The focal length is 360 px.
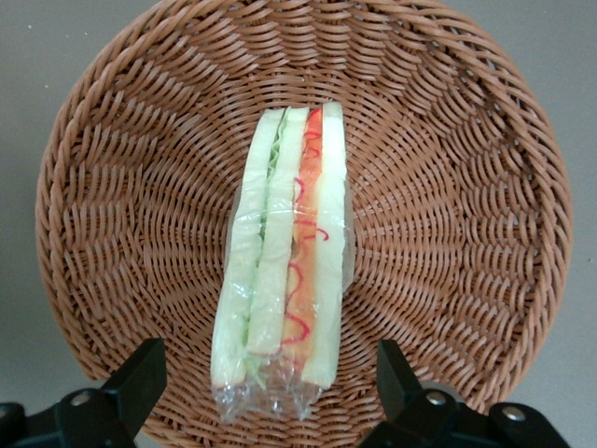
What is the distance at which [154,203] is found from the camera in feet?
0.789

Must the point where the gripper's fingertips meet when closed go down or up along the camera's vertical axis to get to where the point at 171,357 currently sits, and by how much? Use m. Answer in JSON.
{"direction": "down", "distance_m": 0.036}

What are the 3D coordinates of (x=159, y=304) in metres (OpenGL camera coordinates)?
(-0.098, -0.053, -0.252)

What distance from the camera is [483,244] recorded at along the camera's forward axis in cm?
22.4

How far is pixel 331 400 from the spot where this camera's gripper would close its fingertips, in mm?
115

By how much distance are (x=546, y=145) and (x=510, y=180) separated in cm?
2.5

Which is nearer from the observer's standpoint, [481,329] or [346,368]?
[481,329]

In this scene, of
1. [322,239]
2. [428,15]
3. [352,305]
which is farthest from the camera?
[352,305]

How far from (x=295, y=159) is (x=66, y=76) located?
182 millimetres

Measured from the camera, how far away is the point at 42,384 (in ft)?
0.924

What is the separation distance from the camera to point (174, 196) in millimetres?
238

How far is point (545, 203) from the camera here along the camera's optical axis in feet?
0.607

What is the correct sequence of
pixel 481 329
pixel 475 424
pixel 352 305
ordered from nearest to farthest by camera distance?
pixel 475 424, pixel 481 329, pixel 352 305

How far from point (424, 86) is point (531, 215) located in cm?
9.1

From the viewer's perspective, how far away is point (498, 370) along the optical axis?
0.675 ft

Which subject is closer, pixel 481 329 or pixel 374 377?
pixel 481 329

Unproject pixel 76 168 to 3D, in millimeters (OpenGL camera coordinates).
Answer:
(-126, 34, -203)

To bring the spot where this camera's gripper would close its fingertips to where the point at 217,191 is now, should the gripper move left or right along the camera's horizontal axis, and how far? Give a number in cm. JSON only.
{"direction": "left", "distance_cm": 4.3}

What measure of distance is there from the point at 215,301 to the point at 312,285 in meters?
0.129

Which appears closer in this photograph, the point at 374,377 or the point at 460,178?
the point at 460,178

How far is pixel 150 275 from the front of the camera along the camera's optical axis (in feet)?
0.813

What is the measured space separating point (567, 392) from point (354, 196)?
0.728 ft

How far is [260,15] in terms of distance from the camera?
7.32 inches

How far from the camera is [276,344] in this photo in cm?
13.2

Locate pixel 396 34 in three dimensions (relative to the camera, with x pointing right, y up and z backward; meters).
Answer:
(0.049, 0.100, -0.185)

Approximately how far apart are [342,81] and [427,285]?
0.143m

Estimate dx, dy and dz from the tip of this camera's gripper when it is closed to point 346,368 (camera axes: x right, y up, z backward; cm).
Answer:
(4.4, -4.6, -9.1)
